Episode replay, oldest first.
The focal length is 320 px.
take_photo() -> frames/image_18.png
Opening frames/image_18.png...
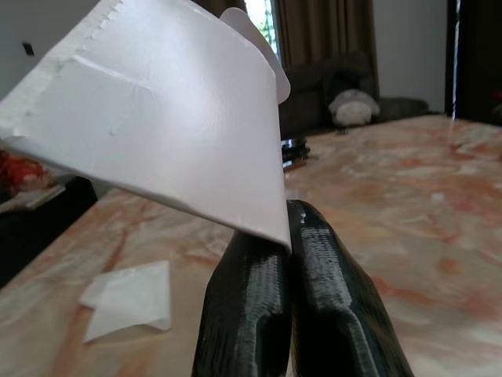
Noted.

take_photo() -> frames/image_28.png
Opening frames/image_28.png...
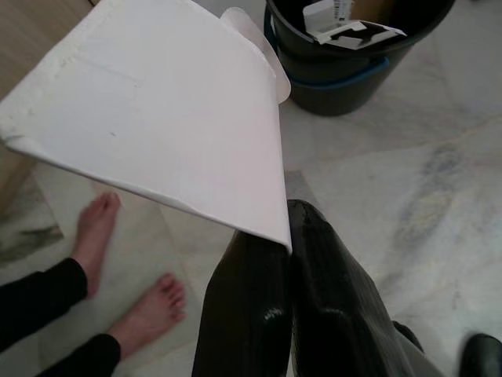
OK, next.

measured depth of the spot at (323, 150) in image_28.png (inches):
29.2
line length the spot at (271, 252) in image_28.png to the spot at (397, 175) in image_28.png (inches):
28.4
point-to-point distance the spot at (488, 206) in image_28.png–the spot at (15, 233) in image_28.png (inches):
44.4
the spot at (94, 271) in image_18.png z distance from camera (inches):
16.7
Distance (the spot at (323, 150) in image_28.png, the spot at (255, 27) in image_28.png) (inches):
25.1
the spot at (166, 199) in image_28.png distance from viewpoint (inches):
2.4
